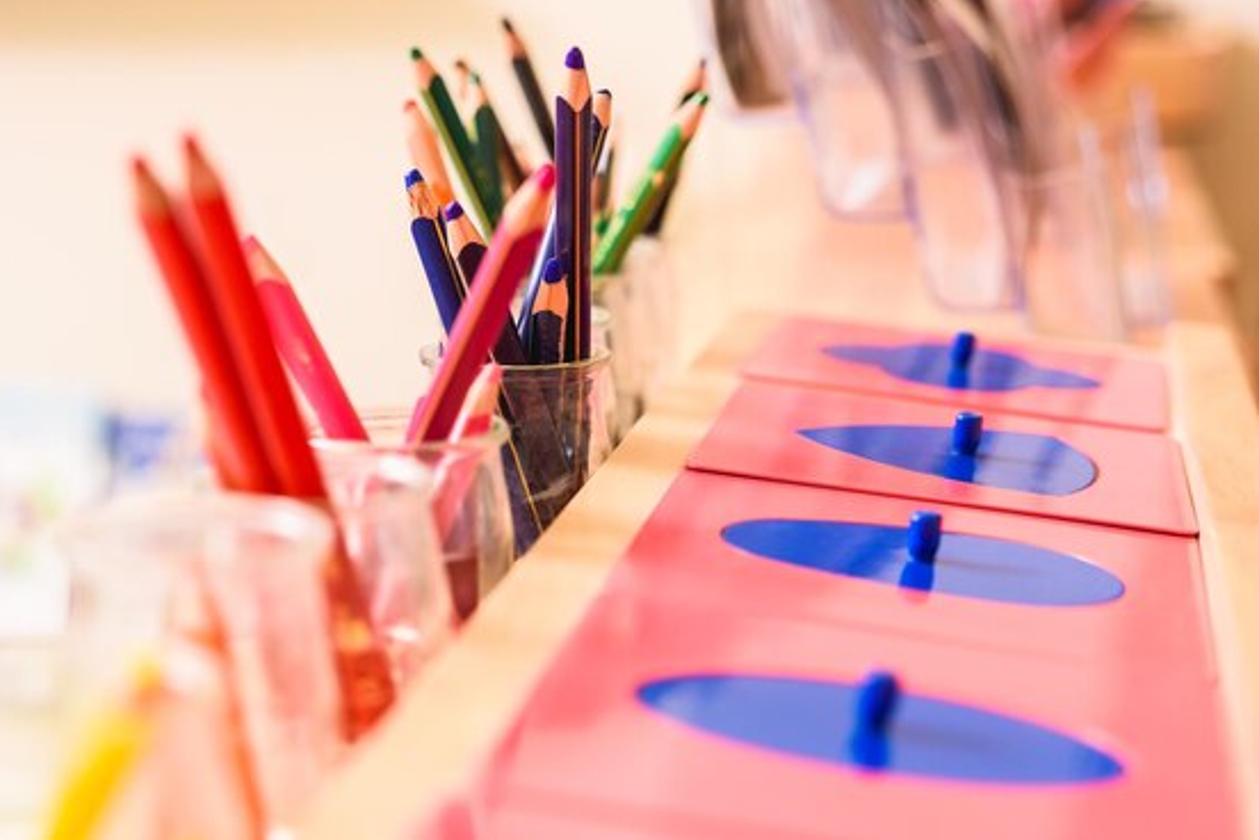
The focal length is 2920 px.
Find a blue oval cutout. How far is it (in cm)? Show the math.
Pixel: (892, 752)
Edge pixels: (637, 692), (1121, 770)
Size in the image = √((1121 - 637)² + (770 - 692)²) = 490 px
True size ≈ 10.8 cm
Distance = focal length × true size / size in the image = 2920 × 10.8 / 490 = 64.4 cm
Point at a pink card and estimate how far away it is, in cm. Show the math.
Pixel: (911, 592)
Edge pixels: (637, 537), (1203, 610)
Size in the image = √((1203 - 637)² + (610 - 537)²) = 571 px
True size ≈ 14.7 cm
Distance = focal length × true size / size in the image = 2920 × 14.7 / 571 = 75.2 cm
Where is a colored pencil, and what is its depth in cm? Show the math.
Pixel: (286, 439)
Edge pixels: (185, 142), (377, 717)
Size in the image = √((377 - 185)² + (717 - 142)²) = 606 px
True size ≈ 13.4 cm
Distance = focal length × true size / size in the image = 2920 × 13.4 / 606 = 64.6 cm
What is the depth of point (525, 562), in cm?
73.1
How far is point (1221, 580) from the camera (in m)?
0.773
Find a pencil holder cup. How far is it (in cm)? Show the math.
Pixel: (217, 626)
Edge pixels: (110, 505), (334, 761)
Size in the image = √((334 - 110)² + (761 - 505)²) = 340 px
True size ≈ 7.1 cm
Distance = focal length × true size / size in the image = 2920 × 7.1 / 340 = 61.0 cm
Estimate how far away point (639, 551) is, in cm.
74.9
